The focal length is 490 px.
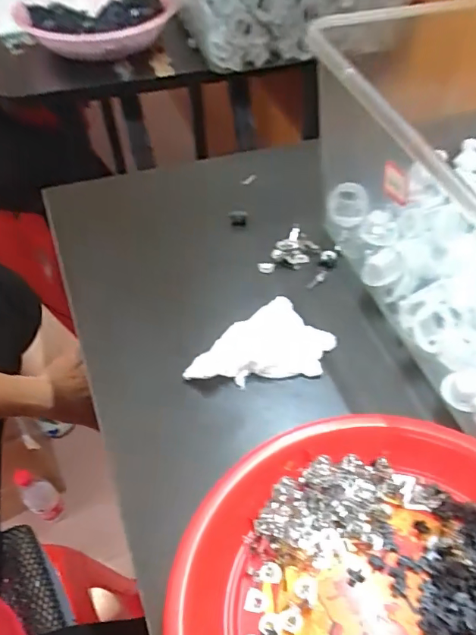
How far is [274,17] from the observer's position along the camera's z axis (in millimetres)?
672

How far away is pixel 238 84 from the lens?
0.826 metres

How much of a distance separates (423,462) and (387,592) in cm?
8.5

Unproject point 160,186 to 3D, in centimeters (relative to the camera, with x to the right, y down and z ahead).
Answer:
(-7.8, -12.3, 58.6)

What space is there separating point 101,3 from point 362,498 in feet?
2.424

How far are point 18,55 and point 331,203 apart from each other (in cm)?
48.5

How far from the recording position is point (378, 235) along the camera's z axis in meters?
0.441

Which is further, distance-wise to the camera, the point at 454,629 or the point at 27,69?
the point at 27,69

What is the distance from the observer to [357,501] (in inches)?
10.80

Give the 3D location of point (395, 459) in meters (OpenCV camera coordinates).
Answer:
(0.101, 0.092, 0.288)

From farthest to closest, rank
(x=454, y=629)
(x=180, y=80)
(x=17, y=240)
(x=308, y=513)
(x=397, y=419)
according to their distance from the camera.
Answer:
(x=17, y=240) > (x=180, y=80) > (x=397, y=419) > (x=308, y=513) > (x=454, y=629)

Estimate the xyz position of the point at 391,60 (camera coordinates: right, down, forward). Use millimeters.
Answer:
(189, -284, 677)

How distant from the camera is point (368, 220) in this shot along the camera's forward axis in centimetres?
44.6

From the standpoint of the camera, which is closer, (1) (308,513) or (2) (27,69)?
(1) (308,513)

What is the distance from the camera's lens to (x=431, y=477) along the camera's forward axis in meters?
0.281

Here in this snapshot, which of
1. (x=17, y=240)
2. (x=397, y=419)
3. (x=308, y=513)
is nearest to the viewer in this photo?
(x=308, y=513)

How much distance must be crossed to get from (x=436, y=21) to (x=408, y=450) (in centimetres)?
48.4

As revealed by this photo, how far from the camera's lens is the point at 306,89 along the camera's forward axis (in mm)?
778

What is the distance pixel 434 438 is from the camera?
290mm

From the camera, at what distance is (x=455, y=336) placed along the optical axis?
1.124ft

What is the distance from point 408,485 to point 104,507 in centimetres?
92.0

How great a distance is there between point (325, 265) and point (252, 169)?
0.130 m

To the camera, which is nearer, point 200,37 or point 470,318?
point 470,318
